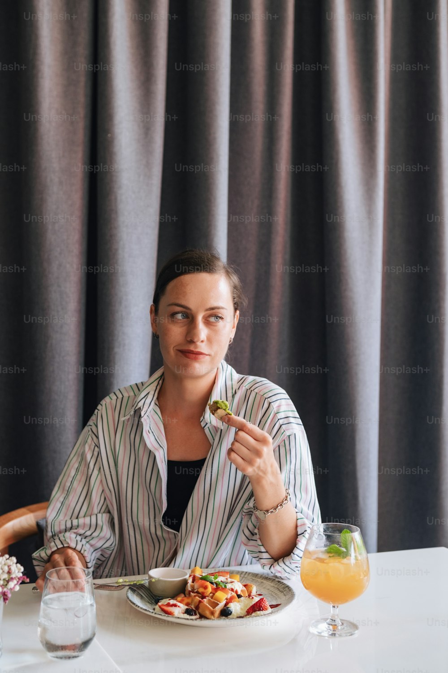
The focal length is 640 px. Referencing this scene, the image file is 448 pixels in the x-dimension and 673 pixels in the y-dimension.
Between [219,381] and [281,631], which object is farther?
[219,381]

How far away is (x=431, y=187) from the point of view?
7.70 feet

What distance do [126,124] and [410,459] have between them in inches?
61.0

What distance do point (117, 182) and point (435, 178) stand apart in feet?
3.79

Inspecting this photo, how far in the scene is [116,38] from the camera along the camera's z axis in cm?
194

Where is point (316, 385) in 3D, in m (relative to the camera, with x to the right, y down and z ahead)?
(0.33, 0.18, 2.33)

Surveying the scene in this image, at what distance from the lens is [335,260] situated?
220 cm

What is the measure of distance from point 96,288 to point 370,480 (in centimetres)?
113

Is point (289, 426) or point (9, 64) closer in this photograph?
point (289, 426)

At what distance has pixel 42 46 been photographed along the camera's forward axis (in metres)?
1.90

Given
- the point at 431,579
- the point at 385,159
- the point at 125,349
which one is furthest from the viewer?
the point at 385,159

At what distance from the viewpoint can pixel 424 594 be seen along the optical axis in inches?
44.5

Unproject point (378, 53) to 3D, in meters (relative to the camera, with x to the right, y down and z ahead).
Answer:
(0.53, -0.97, 2.21)

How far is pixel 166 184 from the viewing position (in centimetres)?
217

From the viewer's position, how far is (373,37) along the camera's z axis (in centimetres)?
221

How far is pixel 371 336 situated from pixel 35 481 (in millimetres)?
1204

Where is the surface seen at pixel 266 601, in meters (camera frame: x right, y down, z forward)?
(0.07, 0.42, 1.02)

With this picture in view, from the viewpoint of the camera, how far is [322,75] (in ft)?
7.18

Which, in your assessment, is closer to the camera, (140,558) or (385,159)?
(140,558)

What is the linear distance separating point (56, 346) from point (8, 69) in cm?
88

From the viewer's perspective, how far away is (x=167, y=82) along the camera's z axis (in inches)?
84.7

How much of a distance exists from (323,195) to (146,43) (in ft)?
2.49

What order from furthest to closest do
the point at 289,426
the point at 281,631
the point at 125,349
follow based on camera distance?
the point at 125,349, the point at 289,426, the point at 281,631
